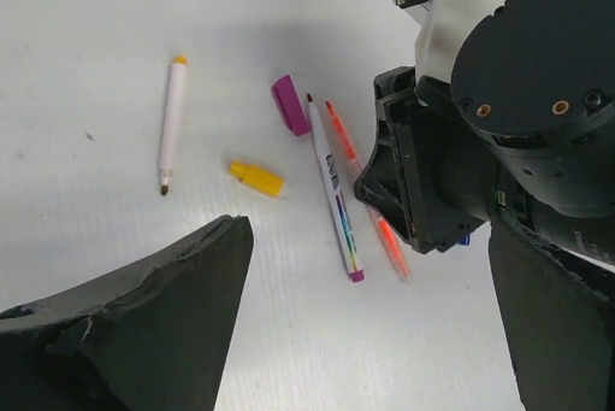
Camera directions only: what left/right, up/down and forward/back move takes the purple cap at (x=290, y=105) to the purple pen at (x=332, y=188)?
Right by 1.1 inches; down by 2.2 inches; forward by 0.4 inches.
Which sideways move, left or right, gets the gripper away from the yellow cap at (x=259, y=180)?
Right.
Does forward motion of 2.5 inches put the gripper's fingertips on the far side of the point level with the yellow cap at (x=259, y=180)? Answer yes or no.
No.
Considering only the vertical axis of the image, is the yellow cap at (x=259, y=180) down or up from the purple cap at (x=290, y=105)?
Down.
